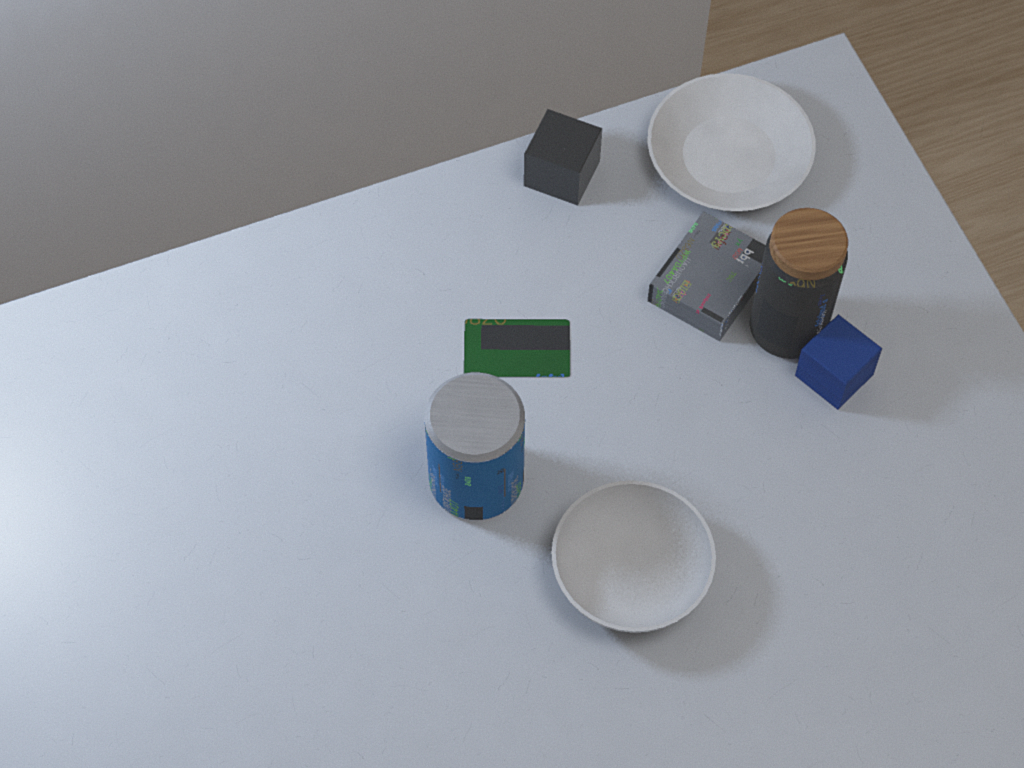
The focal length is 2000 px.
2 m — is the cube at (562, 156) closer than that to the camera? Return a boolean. true
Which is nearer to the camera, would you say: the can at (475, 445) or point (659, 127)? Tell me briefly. Of the can at (475, 445) and point (659, 127), the shallower in depth is the can at (475, 445).
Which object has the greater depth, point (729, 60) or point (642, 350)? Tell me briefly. When point (729, 60) and point (642, 350) are compared by camera distance, the farther is point (729, 60).
